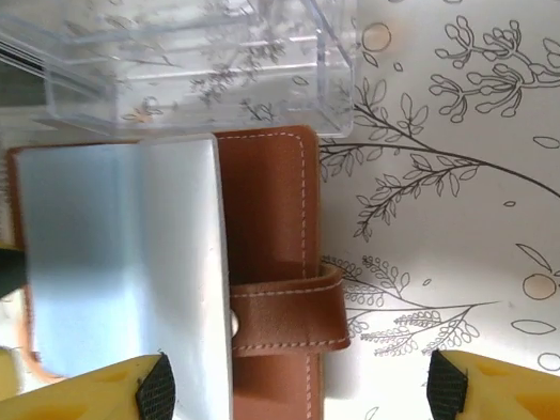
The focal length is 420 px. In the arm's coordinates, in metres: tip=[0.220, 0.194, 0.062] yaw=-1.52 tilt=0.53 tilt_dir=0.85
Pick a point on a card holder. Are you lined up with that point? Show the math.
Card holder: at (285, 295)
Where the gripper would land: (333, 335)
Offset right in the image ≈ -0.012 m
Offset up in the image ≈ 0.011 m
Image right, in the arm's axes = (cos(yaw), sin(yaw)) = (cos(-1.52), sin(-1.52)) = (0.051, -0.999)
Image up, in the arm's axes = (-sin(yaw), cos(yaw)) = (0.999, 0.051)
Move = offset right × image right + offset up × image up = -0.012 × (0.051, -0.999) + 0.011 × (0.999, 0.051) = (0.010, 0.013) m
New position = tip + move = (0.220, 0.194) + (0.010, 0.013) = (0.230, 0.207) m
Length of the move = √(0.010² + 0.013²) = 0.016 m
Lined up (within 0.02 m)? 0.016 < 0.02, so yes
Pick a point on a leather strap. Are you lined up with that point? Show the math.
Leather strap: at (285, 316)
Where the gripper would land: (333, 335)
Offset right in the image ≈ -0.013 m
Offset up in the image ≈ 0.005 m
Image right, in the arm's axes = (cos(yaw), sin(yaw)) = (cos(-1.52), sin(-1.52)) = (0.051, -0.999)
Image up, in the arm's axes = (-sin(yaw), cos(yaw)) = (0.999, 0.051)
Move = offset right × image right + offset up × image up = -0.013 × (0.051, -0.999) + 0.005 × (0.999, 0.051) = (0.004, 0.013) m
New position = tip + move = (0.220, 0.194) + (0.004, 0.013) = (0.224, 0.207) m
Length of the move = √(0.004² + 0.013²) = 0.014 m
Lined up (within 0.02 m)? 0.014 < 0.02, so yes
